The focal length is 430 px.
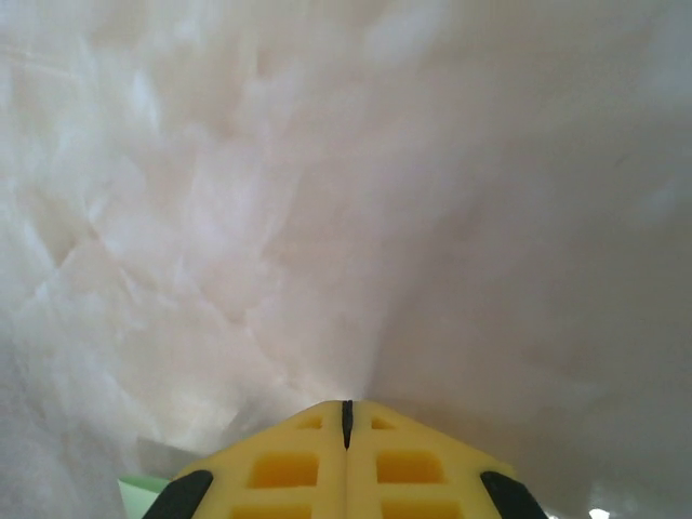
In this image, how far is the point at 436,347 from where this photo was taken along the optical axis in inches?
3.52

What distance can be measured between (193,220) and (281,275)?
3.3 centimetres

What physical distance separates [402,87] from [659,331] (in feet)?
0.21

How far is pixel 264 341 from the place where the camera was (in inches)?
4.46

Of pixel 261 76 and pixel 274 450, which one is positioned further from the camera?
pixel 261 76

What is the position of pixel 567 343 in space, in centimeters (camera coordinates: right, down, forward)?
(4.0, 1.4, 7.7)

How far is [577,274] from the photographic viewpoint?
74mm

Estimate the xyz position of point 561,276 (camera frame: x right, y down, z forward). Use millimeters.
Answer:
(39, 2, 76)

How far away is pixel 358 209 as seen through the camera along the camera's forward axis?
3.68 inches

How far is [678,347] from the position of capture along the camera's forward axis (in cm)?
6.9

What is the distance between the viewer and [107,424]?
0.16 meters

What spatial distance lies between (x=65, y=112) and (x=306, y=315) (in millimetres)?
112

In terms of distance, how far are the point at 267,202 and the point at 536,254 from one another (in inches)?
2.46

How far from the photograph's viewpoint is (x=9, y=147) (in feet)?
0.53

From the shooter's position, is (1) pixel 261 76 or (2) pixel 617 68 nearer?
(2) pixel 617 68

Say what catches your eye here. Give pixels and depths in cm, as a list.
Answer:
- paper (141, 492): 13.5 cm

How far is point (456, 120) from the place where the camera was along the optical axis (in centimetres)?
8.0

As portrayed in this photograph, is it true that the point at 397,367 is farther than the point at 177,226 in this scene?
No
